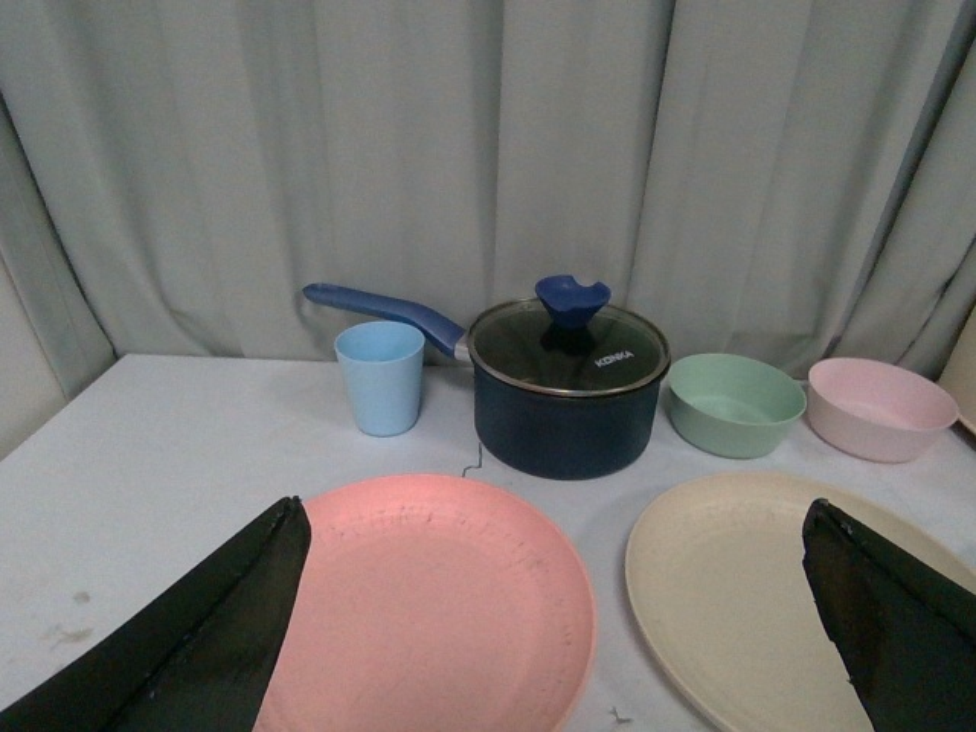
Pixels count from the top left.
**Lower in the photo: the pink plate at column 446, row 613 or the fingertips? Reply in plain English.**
The pink plate at column 446, row 613 is lower in the photo.

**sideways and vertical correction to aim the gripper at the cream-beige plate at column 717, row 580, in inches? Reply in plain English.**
The sideways and vertical offset from the gripper's axis to the cream-beige plate at column 717, row 580 is 5.7 inches to the right and 10.0 inches down.

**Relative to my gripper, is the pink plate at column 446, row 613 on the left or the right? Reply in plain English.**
To center on the pink plate at column 446, row 613, the arm must translate left.

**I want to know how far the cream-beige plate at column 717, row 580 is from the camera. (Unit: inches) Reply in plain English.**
The distance between the lens and the cream-beige plate at column 717, row 580 is 16.0 inches.

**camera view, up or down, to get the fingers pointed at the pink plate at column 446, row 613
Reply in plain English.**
To aim directly at the pink plate at column 446, row 613, the end effector must shift, in its own camera frame, down.

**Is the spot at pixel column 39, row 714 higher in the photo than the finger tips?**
No.

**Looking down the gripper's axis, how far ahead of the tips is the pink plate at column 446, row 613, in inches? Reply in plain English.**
For the fingertips to be even with the pink plate at column 446, row 613, the arm must advance 7.0 inches.

